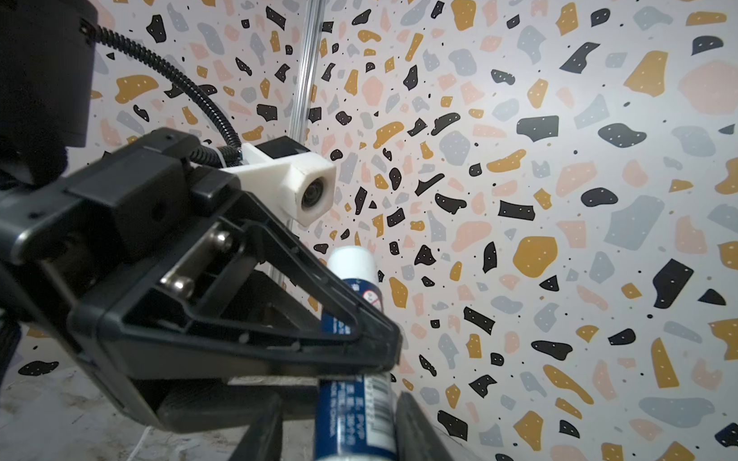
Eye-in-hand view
Give the depth of the spot at (265, 184) relative to the camera. In cm, please. A rough figure will do. Just the number.
16

Give the depth of the spot at (398, 14) relative to the camera. In cm, please. A rough figure will do. Just the number.
65

Give the depth of the spot at (597, 400) relative to the camera. In cm, please. A rough figure will do. Just the number.
46

